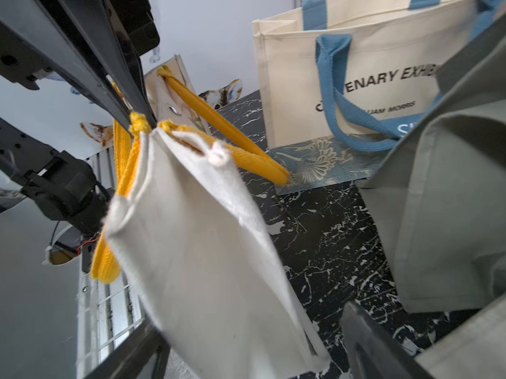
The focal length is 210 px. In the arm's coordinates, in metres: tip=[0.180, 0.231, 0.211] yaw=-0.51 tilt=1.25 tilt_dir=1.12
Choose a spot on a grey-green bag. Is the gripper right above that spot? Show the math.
Grey-green bag: pixel (466, 195)
Spot straight below the gripper: (291, 375)
Error right in the picture ≈ 0.185 m
Error up in the picture ≈ 0.110 m
Picture right, in the arm's axes = (cos(yaw), sin(yaw)) = (cos(-0.51), sin(-0.51)) = (0.873, -0.488)
Picture up, in the arm's axes = (-sin(yaw), cos(yaw)) = (0.488, 0.873)
Move = error right × picture right + error up × picture up = 0.185 × (0.873, -0.488) + 0.110 × (0.488, 0.873) = (0.215, 0.006) m
Goal = tip + move = (0.180, 0.231) + (0.215, 0.006) = (0.395, 0.237) m
Length of the move = √(0.215² + 0.006²) = 0.215 m
Lined up (within 0.02 m)? 0.215 ≥ 0.02, so no
